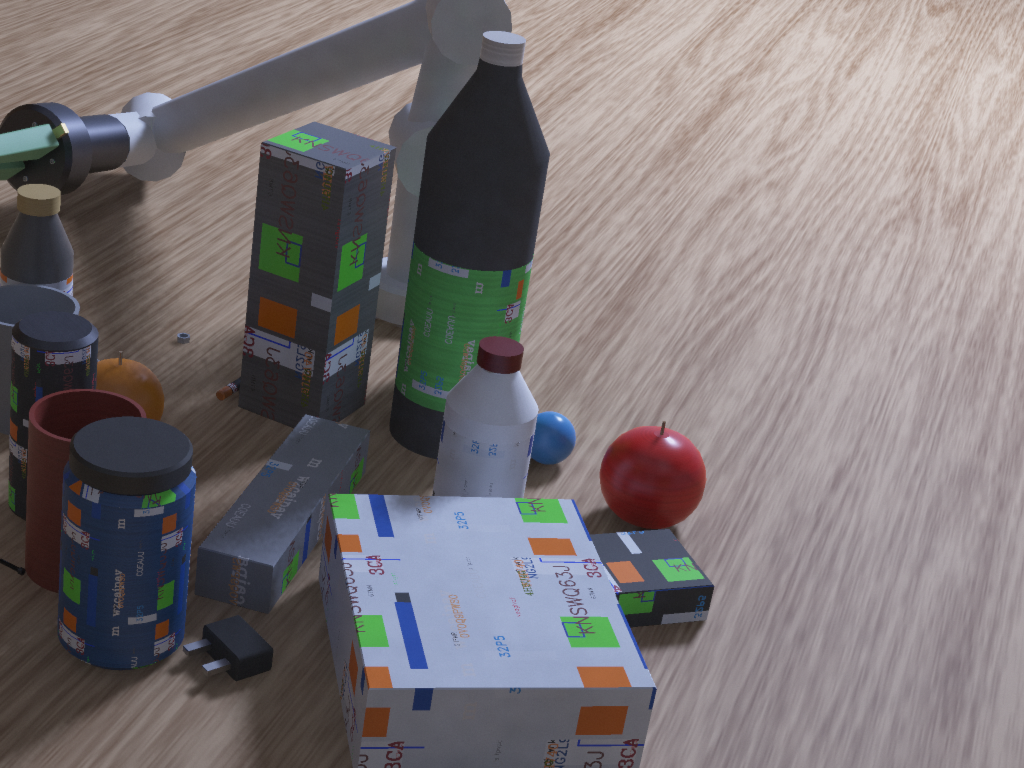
Are the camera and the ball at pixel (552, 438) separated by more than 1900 mm? Return a boolean.

False

which is nearer, the spot at (504, 58) or the plug at pixel (233, 649)

The plug at pixel (233, 649)

Please determine how far apart the plug at pixel (233, 649) and the ball at pixel (552, 438) are.

350 mm

depth from camera for the spot at (9, 636)

1034 mm

